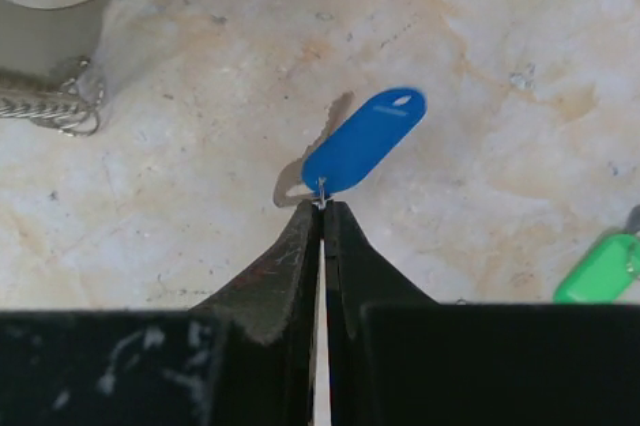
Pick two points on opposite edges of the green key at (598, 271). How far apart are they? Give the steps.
Actual size ≈ 2.2 cm
Edges: (586, 257), (619, 295)
Apparent size = sqrt((619 - 586)^2 + (295 - 257)^2) = 50 px
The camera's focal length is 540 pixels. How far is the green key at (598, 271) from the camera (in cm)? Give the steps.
Distance = focal length * actual size / apparent size = 540 * 2.2 / 50 = 23.8 cm
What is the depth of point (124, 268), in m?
0.227
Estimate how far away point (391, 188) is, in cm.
22.7
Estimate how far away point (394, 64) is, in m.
0.221
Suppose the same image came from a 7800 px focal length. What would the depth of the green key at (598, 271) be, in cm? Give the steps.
Distance = focal length * actual size / apparent size = 7800 * 2.2 / 50 = 343.2 cm
